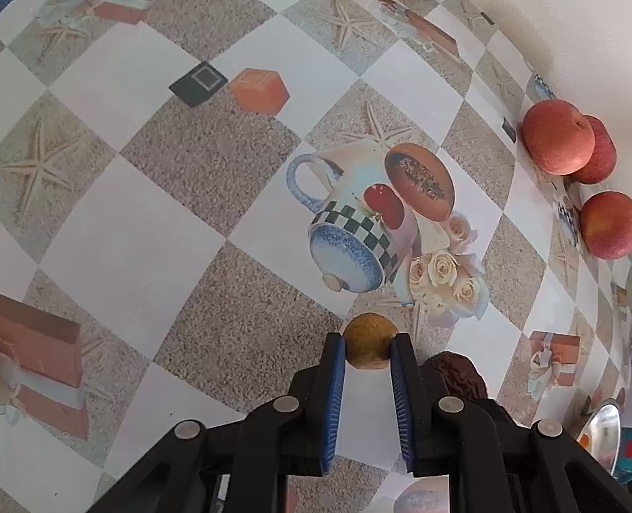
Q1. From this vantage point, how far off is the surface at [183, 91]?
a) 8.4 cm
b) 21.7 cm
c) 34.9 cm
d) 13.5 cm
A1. d) 13.5 cm

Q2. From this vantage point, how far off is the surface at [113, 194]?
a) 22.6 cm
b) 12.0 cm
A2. b) 12.0 cm

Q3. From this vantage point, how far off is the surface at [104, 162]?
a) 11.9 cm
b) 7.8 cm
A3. a) 11.9 cm

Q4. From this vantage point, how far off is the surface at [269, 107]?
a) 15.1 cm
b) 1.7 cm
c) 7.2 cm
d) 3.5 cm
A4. a) 15.1 cm

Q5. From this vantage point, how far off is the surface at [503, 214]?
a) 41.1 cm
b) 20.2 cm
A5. b) 20.2 cm

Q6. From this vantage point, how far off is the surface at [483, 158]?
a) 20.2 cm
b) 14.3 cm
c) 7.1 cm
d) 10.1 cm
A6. a) 20.2 cm

